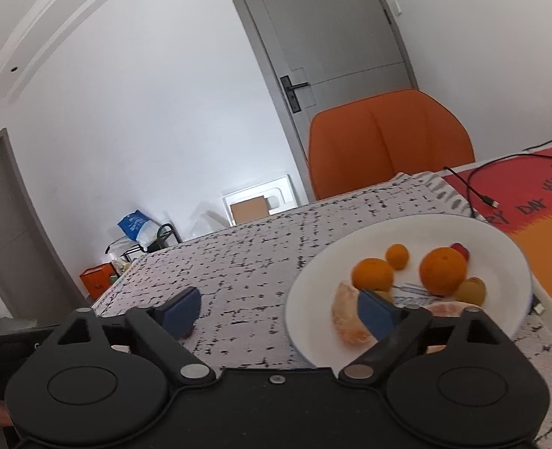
What is the depth value of the spot at pixel (189, 357), in cm? Roughly is fine.
6
From the spot at pixel (439, 216), how far is the spot at pixel (106, 105), in cm? Roughly is fine.
216
Order the spot at pixel (435, 91) and the spot at pixel (106, 105) by distance to the camera: which is closest?
spot at pixel (435, 91)
